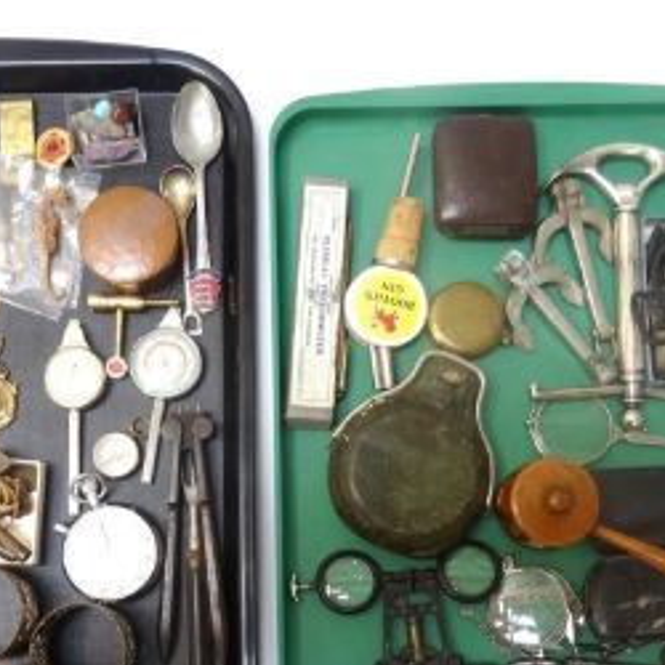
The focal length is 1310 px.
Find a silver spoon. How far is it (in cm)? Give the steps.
Location: (198, 152)
Endpoints: (195, 83), (203, 269)
Size in pixels = sqrt((203 - 195)^2 + (269 - 83)^2) = 186 px
Actual size: about 10.1 cm
Depth = focal length * actual size / size in pixels = 1310 * 10.1 / 186 = 71.1 cm
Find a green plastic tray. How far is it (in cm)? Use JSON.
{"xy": [442, 262], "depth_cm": 70.9}
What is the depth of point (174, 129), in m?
0.713
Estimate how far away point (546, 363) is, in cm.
69.7
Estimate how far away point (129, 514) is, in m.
0.674
